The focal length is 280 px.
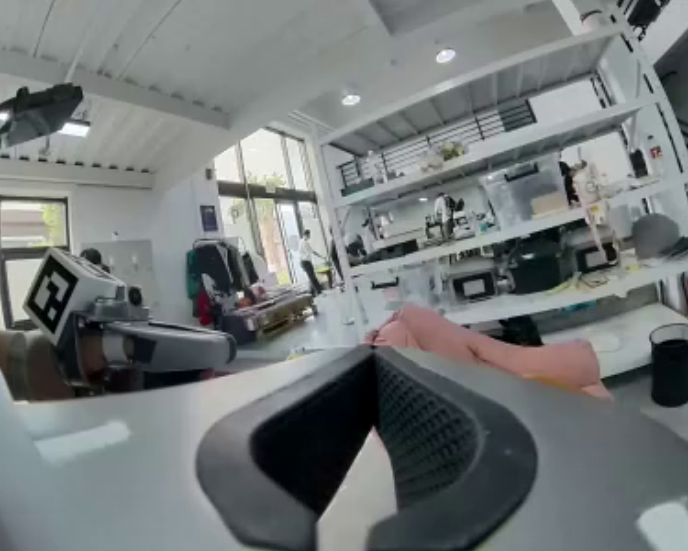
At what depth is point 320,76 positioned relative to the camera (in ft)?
6.643

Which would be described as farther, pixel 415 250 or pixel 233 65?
pixel 233 65

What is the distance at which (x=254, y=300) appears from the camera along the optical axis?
411.9 centimetres

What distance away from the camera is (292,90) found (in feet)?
7.242

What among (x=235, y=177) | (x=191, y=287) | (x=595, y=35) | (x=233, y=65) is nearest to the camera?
(x=595, y=35)

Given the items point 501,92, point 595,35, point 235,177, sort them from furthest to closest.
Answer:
point 235,177 → point 501,92 → point 595,35

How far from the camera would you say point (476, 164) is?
60.12 inches

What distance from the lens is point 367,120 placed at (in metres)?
1.409

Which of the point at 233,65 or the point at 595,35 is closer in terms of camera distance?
the point at 595,35

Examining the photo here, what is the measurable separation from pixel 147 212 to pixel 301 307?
107.26 inches

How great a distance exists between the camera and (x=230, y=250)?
14.419ft

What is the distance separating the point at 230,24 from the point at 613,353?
317.4 centimetres

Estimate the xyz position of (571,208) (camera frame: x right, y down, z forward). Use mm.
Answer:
(1081, -270, 1037)

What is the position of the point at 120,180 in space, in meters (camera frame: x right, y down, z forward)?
(-3.142, -1.124, 3.184)

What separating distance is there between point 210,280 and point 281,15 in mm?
3622

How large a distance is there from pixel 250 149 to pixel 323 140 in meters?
4.807

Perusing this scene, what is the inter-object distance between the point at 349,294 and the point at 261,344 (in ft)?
7.092

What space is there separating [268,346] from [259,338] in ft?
1.482

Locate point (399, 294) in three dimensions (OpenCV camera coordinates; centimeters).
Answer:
(30.4, 11.3, 154.4)

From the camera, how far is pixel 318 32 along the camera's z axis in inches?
65.41

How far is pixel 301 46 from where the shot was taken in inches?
70.99

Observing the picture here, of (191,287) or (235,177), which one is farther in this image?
(235,177)

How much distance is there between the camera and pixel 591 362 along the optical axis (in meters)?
0.748
